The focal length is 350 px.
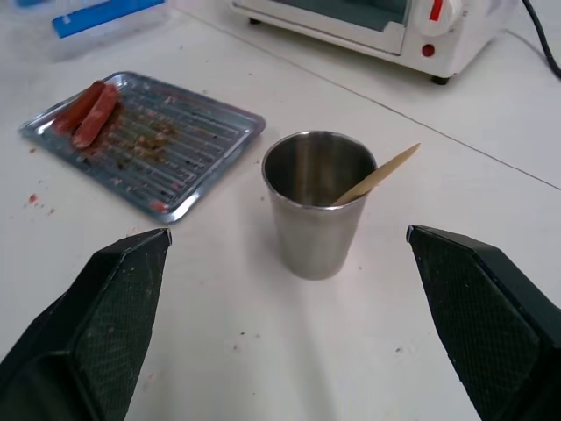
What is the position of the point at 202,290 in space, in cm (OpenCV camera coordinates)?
(-4.8, 5.5, 23.1)

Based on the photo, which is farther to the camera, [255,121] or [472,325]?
[255,121]

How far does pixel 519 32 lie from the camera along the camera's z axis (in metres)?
0.444

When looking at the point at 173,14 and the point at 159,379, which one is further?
the point at 173,14

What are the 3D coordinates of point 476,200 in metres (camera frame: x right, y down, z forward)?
(0.160, -0.006, 0.271)

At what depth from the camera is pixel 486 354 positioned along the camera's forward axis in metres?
0.067

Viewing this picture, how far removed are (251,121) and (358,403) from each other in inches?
9.99

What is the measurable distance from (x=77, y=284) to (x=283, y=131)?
0.292 metres

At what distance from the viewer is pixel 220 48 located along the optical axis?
464 millimetres

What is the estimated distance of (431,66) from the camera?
1.137ft

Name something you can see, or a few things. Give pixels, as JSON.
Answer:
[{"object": "cup", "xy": [318, 203]}]

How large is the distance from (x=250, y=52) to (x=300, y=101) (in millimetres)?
133

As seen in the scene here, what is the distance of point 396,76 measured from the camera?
39.7 cm

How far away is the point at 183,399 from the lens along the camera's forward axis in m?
0.188

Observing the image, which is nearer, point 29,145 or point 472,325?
point 472,325

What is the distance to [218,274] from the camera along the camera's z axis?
0.239 m

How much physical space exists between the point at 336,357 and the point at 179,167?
0.665 feet

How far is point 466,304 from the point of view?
0.242 ft
